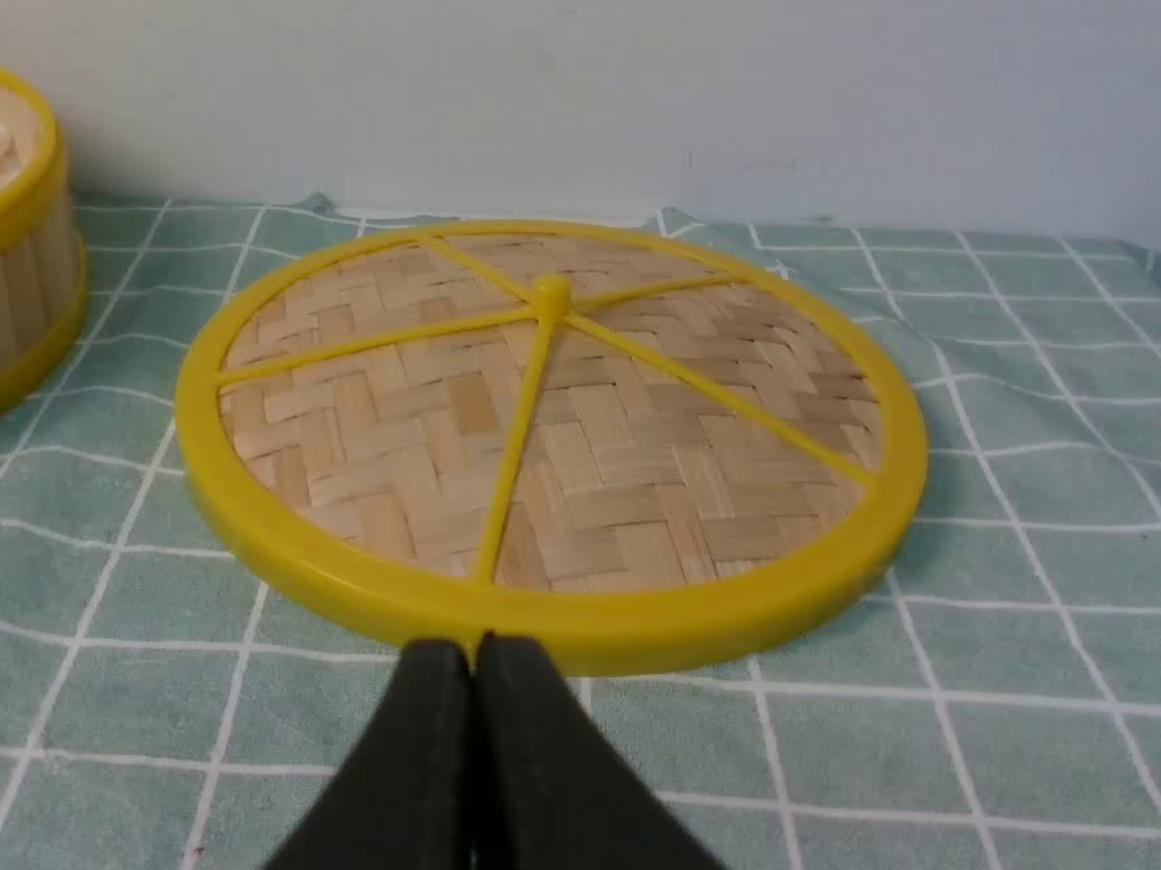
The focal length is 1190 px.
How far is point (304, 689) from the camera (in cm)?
32.3
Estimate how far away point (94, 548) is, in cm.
36.9
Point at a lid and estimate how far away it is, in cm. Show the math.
Position in the image: (554, 448)
Opposite edges: (179, 380), (916, 505)
Size in the image = sqrt((916 - 179)^2 + (505 - 380)^2) = 748 px
Real size: about 24.6 cm
Distance from the camera = focal length * real size / size in the image = 1190 * 24.6 / 748 = 39.1 cm
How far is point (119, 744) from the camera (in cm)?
30.7
